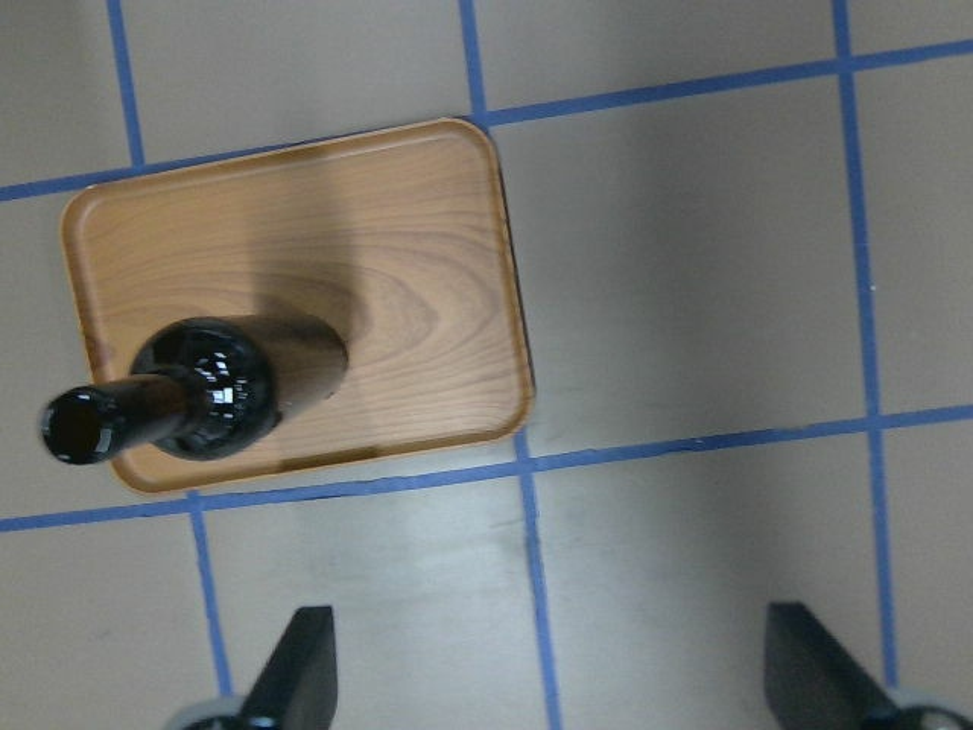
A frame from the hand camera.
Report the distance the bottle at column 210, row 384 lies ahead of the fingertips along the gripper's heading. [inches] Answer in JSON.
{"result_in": 6.4}
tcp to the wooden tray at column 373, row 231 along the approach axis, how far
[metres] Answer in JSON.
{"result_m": 0.342}
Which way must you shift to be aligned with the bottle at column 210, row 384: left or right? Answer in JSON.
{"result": "left"}
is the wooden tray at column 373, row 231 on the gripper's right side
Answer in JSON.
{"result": false}
